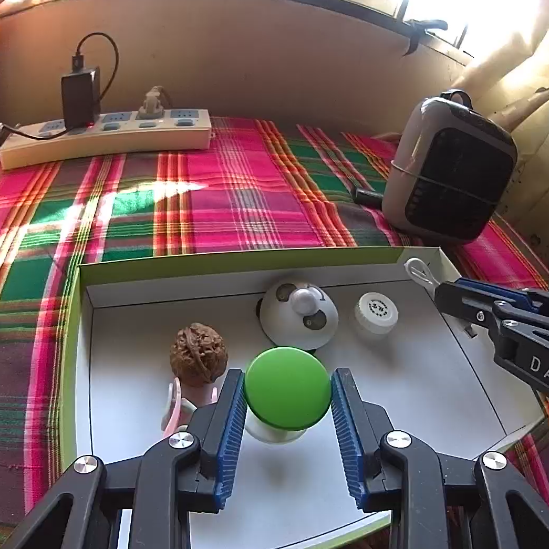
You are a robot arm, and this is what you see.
**Question:** Which way must the green cap near (286, 383) move to reach the cream power strip near (180, 129), left or right?
**Answer:** left

**Question:** in this photo, which way does the green cap near (286, 383) have to slide to end up at the white round cap near (376, 314): right or left?
**Answer:** right

**Question:** To be at the green cap near (286, 383), must the white round cap near (376, 314) go farther from the camera or closer to it?
**Answer:** closer

**Question:** Does the width of the white round cap near (376, 314) exceed 4 centimeters? Return a boolean.
**Answer:** false

**Question:** Is the cream power strip near (180, 129) at a larger or smaller distance from the camera than the white round cap near (376, 314)? Say farther or closer.
**Answer:** farther

**Question:** Vertical direction only, in the image: which way is the green cap near (286, 383) from the cream power strip near (180, 129), up or down?
**Answer:** down

